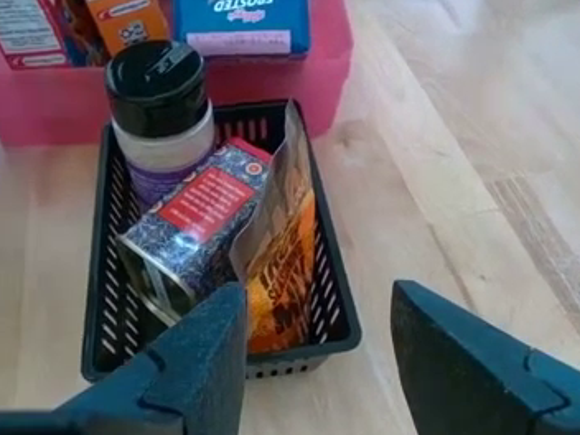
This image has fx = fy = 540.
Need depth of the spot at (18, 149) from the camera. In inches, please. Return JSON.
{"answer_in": 14.0}

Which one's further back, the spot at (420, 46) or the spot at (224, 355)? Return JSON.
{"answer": "spot at (420, 46)"}

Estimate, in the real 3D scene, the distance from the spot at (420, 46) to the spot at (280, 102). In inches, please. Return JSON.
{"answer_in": 7.3}

